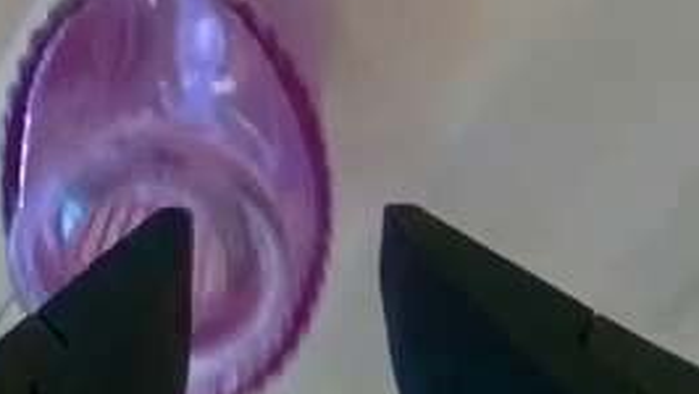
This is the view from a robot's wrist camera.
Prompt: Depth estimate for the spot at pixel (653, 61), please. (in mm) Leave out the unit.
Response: 177

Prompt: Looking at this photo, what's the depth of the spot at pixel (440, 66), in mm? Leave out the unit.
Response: 174

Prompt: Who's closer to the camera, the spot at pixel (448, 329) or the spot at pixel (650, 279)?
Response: spot at pixel (448, 329)

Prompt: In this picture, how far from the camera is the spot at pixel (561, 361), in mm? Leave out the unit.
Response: 72

